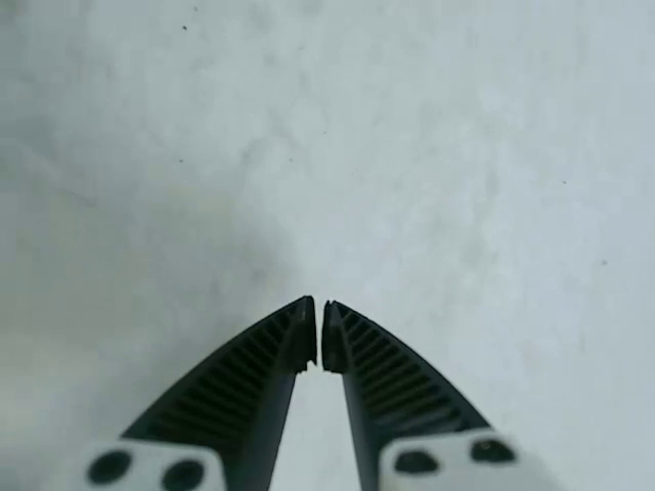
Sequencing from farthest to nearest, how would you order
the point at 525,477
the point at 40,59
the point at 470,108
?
the point at 470,108 → the point at 40,59 → the point at 525,477

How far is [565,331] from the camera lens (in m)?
0.16

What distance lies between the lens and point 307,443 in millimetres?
144

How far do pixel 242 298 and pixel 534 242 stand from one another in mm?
100

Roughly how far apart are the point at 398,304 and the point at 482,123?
0.07 m

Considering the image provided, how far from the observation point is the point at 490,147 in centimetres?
15.4

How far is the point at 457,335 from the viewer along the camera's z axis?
0.504ft

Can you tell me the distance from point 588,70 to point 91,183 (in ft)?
0.54

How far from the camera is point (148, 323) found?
5.28 inches

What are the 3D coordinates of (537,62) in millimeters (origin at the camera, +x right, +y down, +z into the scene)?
(68, -62, 157)

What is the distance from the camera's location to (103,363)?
13.2 centimetres

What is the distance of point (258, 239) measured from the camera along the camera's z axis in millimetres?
140

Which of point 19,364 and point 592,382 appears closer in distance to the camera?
point 19,364

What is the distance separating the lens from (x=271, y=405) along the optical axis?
0.312 feet

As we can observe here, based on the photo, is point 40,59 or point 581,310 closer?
point 40,59

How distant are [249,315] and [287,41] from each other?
0.08 m

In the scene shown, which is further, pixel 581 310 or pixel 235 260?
pixel 581 310

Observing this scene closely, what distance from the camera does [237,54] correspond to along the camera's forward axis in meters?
0.14

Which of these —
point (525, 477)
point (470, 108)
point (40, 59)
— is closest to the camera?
point (525, 477)

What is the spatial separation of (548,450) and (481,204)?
0.09 m

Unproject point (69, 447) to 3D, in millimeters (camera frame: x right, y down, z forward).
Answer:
(-76, 57, 130)

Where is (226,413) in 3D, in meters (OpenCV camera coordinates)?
(-0.021, 0.032, 0.088)
